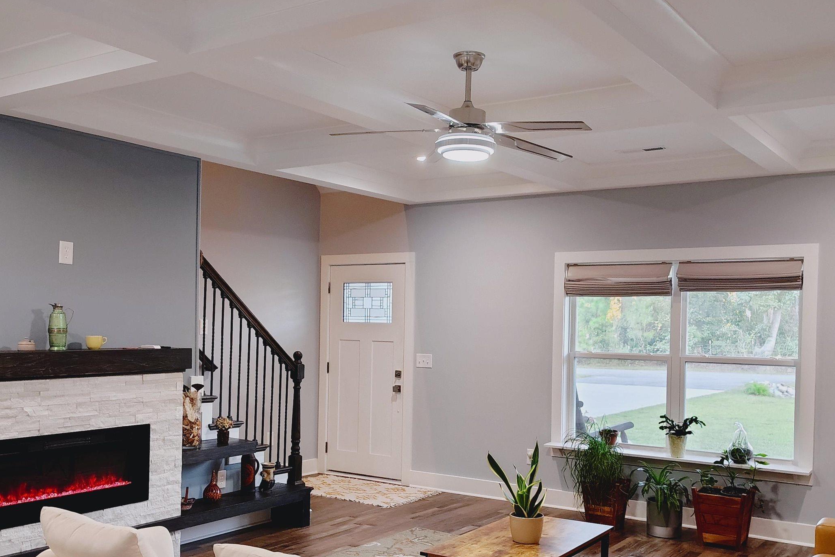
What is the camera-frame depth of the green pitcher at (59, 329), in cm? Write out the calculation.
Edge pixels: (57, 303), (57, 350)
Real size parallel to the image plane: about 26.4 cm
Apparent size = 350 - 303 = 47 px
Focal length: about 860 px
Distance from the camera = focal length * real size / apparent size = 860 * 26.4 / 47 = 483.1 cm
